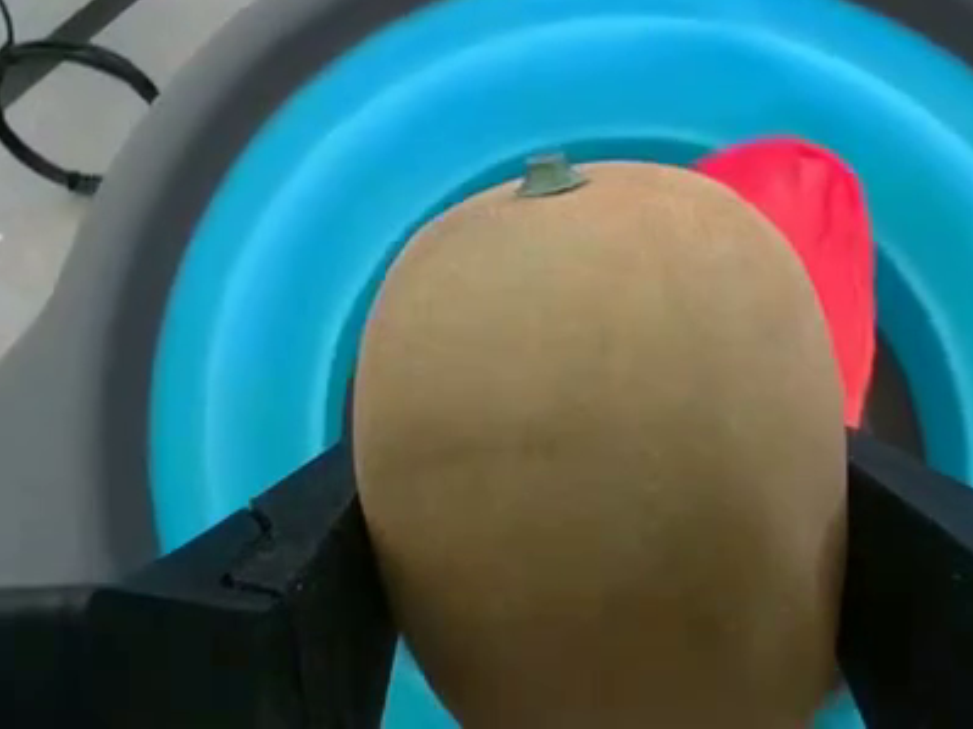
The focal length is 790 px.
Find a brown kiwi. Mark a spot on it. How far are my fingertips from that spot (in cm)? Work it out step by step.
Where the fingertips would meet: pixel (601, 436), depth ≈ 11.0 cm
Brown kiwi: pixel (593, 437), depth ≈ 6.6 cm
Forward = object depth − fingertip depth = 6.6 − 11.0 = -4.4 cm
Right of the fingertips ≈ -0.5 cm
Down from the fingertips ≈ -0.8 cm
Straight-line distance = √(forward² + right² + down²) = √((-4.4)² + (-0.5)² + (-0.8)²) = 4.5 cm
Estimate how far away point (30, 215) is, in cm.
132.5
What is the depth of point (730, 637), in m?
0.068
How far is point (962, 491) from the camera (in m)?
0.079
